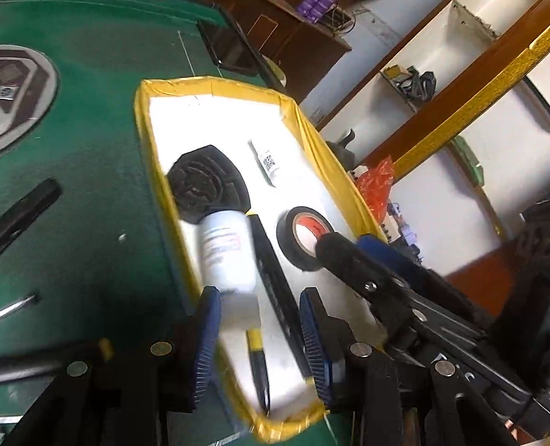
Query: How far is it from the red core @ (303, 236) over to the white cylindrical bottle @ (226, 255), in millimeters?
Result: I'd say 102 millimeters.
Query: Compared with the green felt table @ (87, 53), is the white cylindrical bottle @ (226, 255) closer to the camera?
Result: yes
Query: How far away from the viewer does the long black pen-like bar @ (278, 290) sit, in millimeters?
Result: The long black pen-like bar @ (278, 290) sits about 214 millimeters away.
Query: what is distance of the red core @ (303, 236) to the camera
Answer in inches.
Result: Its depth is about 10.3 inches.
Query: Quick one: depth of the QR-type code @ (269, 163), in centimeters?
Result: Looks like 28.0 centimeters.
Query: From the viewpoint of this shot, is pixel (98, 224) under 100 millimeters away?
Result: no
